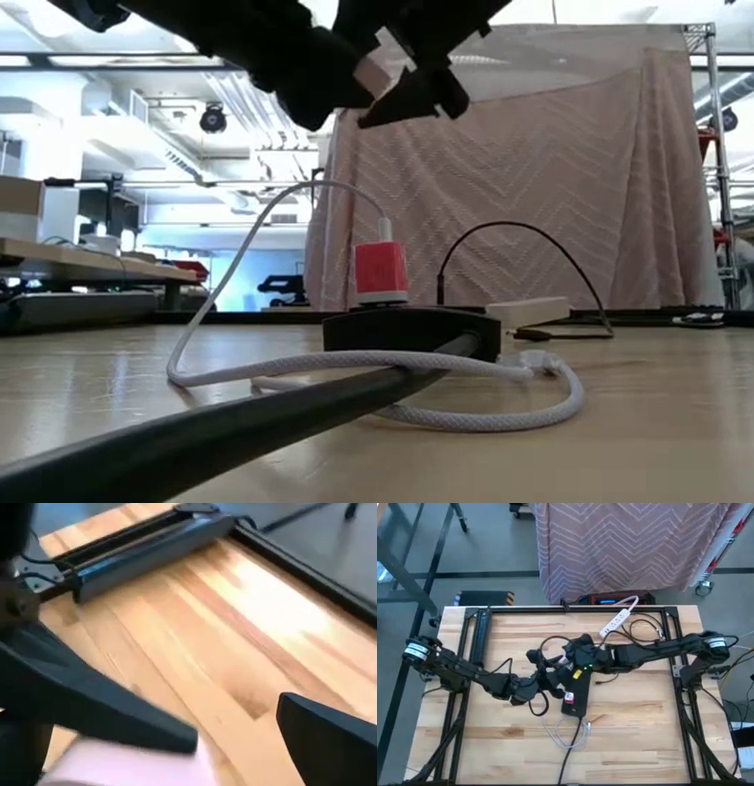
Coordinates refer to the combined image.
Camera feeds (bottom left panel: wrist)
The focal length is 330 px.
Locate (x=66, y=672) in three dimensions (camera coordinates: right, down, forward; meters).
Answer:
(-0.033, 0.007, 0.084)

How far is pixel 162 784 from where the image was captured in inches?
2.43

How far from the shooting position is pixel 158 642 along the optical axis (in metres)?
0.413

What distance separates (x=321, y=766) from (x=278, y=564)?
0.447 meters

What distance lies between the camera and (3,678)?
0.243 feet

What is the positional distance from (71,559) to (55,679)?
1.596 feet

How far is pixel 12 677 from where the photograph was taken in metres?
0.074

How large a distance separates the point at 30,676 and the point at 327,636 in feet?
1.291

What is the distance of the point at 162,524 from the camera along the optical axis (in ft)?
1.894

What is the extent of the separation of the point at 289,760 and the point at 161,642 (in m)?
0.196

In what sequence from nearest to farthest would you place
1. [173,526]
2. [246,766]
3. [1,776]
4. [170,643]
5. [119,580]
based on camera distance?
[1,776]
[246,766]
[170,643]
[119,580]
[173,526]

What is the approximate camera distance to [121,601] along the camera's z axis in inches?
18.36

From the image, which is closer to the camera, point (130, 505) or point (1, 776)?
point (1, 776)

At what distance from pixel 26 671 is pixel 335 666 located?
0.370 m

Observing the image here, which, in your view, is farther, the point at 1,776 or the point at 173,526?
the point at 173,526

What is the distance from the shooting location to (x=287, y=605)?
44.9 cm

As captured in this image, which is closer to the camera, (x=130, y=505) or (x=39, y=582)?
(x=39, y=582)

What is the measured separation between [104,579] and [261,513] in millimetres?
1886

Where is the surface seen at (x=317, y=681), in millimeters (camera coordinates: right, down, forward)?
(138, 41, 371)

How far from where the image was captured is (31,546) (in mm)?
532

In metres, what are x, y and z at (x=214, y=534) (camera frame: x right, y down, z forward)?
(0.038, -0.172, 0.526)

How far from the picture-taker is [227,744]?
0.325 m

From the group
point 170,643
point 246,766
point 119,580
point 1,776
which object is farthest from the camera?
point 119,580
